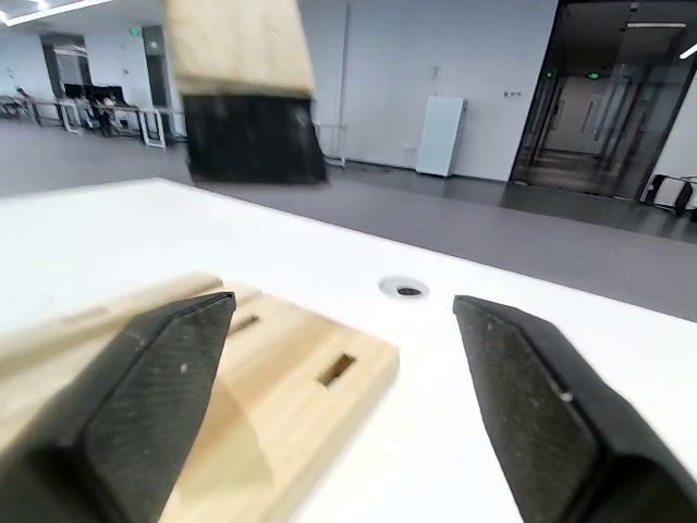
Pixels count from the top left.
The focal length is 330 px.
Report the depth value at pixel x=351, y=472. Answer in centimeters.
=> Close to 18.0 cm.
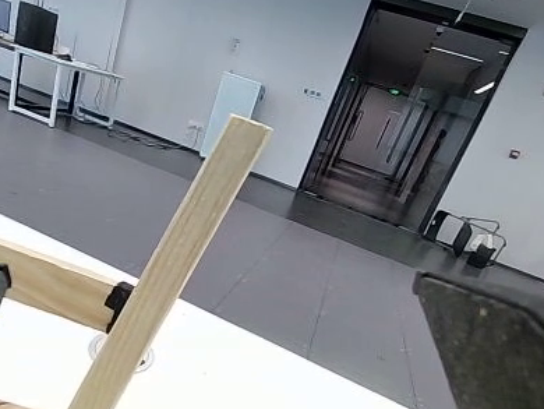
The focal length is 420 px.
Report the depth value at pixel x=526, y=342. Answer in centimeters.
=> Close to 6.6 cm.
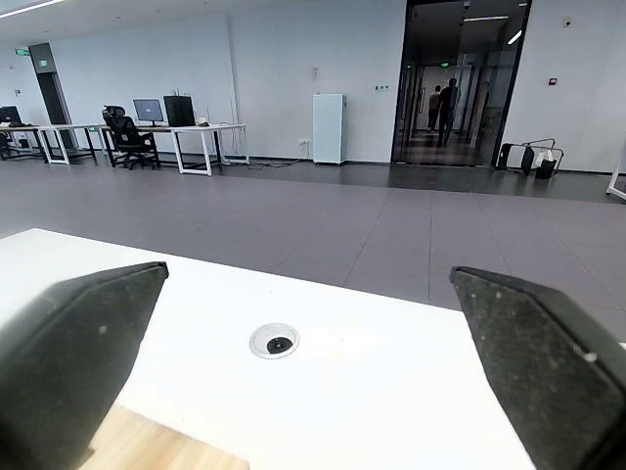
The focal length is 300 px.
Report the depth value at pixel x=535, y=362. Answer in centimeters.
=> Close to 6.2 cm.
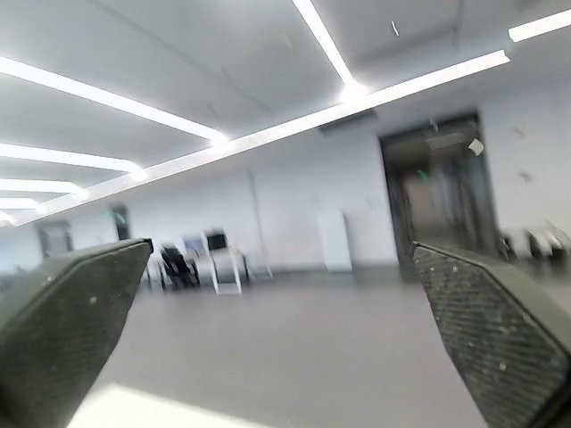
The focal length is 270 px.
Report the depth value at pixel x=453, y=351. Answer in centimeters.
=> Close to 7.2 cm.
